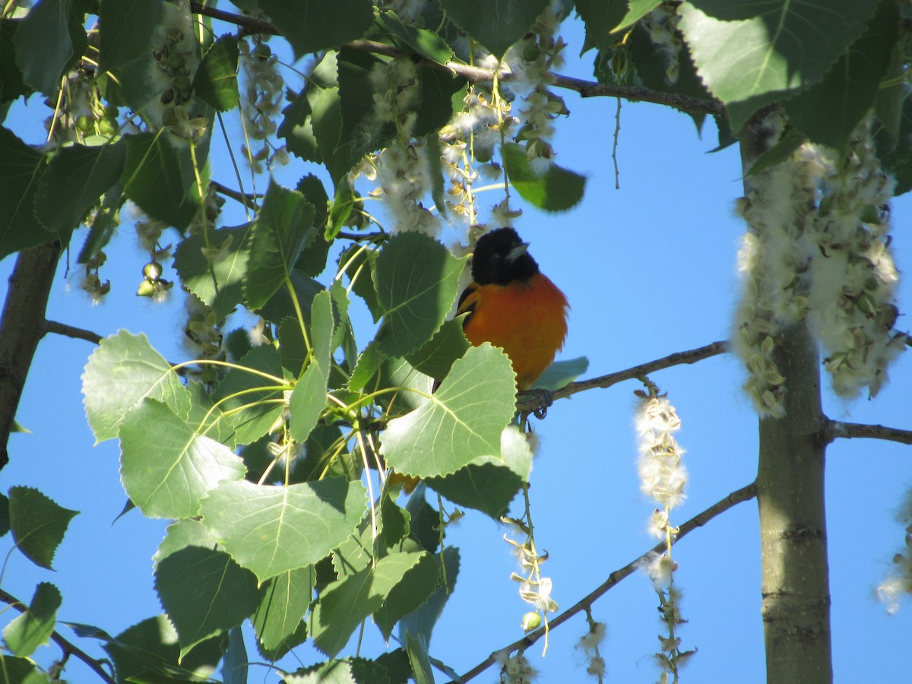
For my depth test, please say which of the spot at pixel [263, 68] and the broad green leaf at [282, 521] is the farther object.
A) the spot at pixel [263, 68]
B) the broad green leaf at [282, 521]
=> A
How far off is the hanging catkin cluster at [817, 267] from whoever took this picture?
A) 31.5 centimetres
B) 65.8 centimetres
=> B
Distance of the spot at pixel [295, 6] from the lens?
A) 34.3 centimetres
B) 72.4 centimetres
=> B
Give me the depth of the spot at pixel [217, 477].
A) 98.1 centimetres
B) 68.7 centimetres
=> B
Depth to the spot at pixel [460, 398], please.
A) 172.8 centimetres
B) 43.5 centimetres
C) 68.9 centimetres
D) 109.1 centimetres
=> C
